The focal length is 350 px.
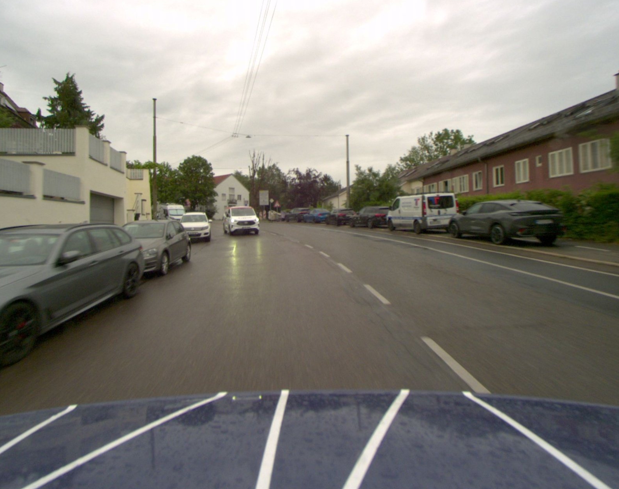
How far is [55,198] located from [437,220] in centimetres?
1543

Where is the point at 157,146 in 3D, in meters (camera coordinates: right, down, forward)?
(-12.35, -7.91, 27.29)

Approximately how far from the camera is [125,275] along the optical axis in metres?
6.37

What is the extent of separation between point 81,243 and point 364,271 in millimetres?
6188

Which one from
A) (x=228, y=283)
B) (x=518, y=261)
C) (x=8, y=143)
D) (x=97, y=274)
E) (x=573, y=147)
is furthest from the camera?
(x=573, y=147)

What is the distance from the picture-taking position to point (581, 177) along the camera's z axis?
1930cm

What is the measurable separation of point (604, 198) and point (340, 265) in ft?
29.8

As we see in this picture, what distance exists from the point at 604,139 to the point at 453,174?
1461 cm

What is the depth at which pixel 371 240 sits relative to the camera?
16.5 m

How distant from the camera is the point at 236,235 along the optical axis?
2415 cm

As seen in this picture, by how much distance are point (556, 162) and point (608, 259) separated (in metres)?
14.5

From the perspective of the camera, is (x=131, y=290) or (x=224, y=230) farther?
(x=224, y=230)

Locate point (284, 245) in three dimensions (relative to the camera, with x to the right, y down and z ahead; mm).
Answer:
(-1249, 23, 16482)

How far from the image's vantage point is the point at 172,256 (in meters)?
9.81

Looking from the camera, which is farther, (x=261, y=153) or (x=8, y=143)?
(x=261, y=153)

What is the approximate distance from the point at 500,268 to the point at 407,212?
32.9 ft

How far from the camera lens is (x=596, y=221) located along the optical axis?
12.6 meters

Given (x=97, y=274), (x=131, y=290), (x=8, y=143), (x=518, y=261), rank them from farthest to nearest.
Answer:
(x=8, y=143) → (x=518, y=261) → (x=131, y=290) → (x=97, y=274)

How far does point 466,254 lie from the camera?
11.1 m

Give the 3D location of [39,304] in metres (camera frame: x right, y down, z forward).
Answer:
(-3.29, 0.73, 4.17)

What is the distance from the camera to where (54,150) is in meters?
11.9

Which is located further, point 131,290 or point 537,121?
point 537,121

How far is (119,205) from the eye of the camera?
1647 cm
